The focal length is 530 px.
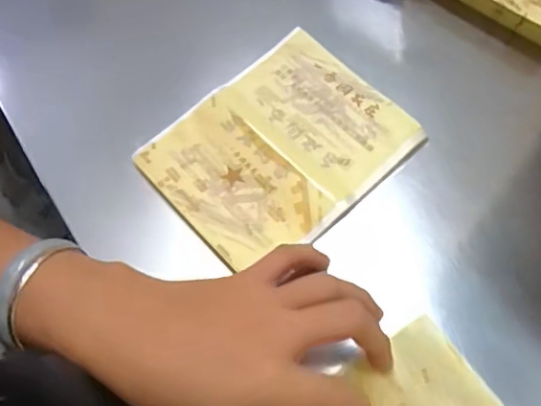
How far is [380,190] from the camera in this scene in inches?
20.57

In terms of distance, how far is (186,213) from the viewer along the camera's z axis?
336 mm

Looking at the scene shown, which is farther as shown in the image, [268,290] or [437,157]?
[437,157]

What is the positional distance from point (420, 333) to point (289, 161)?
0.428ft

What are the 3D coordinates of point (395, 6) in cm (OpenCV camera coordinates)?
(10.6, -16.6, 43.2)

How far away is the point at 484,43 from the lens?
42.1cm

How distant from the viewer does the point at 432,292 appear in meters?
0.58

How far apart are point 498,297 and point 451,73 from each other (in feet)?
0.85

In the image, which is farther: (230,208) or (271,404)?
(230,208)

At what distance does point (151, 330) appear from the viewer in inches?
10.02

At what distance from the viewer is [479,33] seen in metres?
0.42

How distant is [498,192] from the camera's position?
500 mm

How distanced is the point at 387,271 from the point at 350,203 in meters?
0.26

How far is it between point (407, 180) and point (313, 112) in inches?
6.93

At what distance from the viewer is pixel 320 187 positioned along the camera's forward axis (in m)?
0.34

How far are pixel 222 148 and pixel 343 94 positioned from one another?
0.10 meters

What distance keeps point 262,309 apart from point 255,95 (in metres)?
0.17

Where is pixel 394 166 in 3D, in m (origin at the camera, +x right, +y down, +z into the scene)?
(0.083, -0.025, 0.354)

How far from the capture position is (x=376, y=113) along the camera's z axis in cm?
36.6

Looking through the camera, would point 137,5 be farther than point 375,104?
Yes

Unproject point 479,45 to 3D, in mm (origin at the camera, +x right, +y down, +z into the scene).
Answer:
(171, -129, 423)

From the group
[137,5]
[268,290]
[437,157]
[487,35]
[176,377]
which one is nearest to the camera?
[176,377]

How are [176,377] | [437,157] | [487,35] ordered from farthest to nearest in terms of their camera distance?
[437,157]
[487,35]
[176,377]
